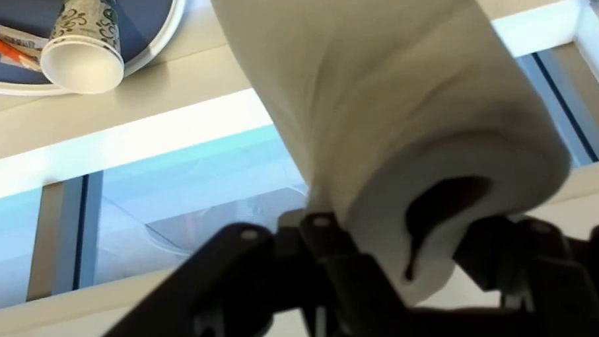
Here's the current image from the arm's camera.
The point at (x=102, y=217) or the point at (x=386, y=214), farther from camera?
a) the point at (x=102, y=217)
b) the point at (x=386, y=214)
a
Does the point at (x=129, y=121) lie beyond 1000 millimeters of the camera?
a) No
b) Yes
a
What distance separates the point at (x=191, y=240) from the camera?
a) 1878 millimeters
b) 1077 millimeters
b
How much is the distance from the point at (x=312, y=243) to the point at (x=191, y=240)?
a) 230 millimeters
b) 480 millimeters
c) 111 millimeters
d) 999 millimeters
d
Could you estimate how far the point at (x=312, y=243) is from the camera?
a) 65 millimeters
b) 213 millimeters
c) 385 millimeters
d) 118 millimeters
d
What distance separates the point at (x=492, y=65) from the camera?
a) 122 millimeters
b) 75 millimeters
a
Depth to the point at (x=199, y=170), please.
a) 909 millimeters
b) 1306 millimeters
a
